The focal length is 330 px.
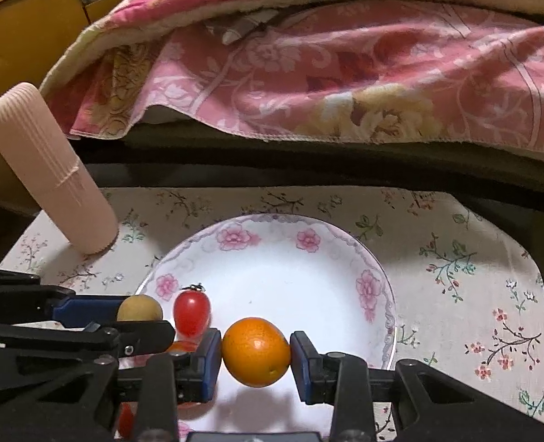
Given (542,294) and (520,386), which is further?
(542,294)

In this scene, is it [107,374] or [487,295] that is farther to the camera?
[487,295]

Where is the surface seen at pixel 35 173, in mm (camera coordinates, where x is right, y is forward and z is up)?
(-204, 241, 48)

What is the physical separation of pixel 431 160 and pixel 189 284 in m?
0.21

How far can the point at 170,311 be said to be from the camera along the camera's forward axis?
240 mm

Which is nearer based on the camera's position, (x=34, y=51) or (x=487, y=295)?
(x=487, y=295)

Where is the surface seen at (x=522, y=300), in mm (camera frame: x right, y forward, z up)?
(185, 193, -51)

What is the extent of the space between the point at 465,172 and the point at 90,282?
0.35 meters

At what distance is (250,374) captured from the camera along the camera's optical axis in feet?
0.41

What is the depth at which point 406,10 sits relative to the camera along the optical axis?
0.19 metres

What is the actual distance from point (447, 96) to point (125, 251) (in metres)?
0.31

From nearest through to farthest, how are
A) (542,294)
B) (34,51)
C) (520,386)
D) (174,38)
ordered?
(520,386) < (542,294) < (174,38) < (34,51)

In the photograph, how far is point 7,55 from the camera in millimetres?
488

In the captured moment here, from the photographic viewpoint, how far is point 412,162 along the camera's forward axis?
0.772 feet

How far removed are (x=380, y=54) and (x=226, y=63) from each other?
4.52 inches

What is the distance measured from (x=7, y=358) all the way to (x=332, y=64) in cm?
23.7

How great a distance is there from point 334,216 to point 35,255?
0.35m

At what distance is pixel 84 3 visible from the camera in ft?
2.08

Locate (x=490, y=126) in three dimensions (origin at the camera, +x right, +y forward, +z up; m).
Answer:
(0.143, 0.182, 0.066)

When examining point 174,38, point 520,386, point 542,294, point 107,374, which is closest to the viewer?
point 107,374

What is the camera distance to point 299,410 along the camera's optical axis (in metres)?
0.18

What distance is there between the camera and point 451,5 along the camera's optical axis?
7.28 inches

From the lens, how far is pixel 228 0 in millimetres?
206
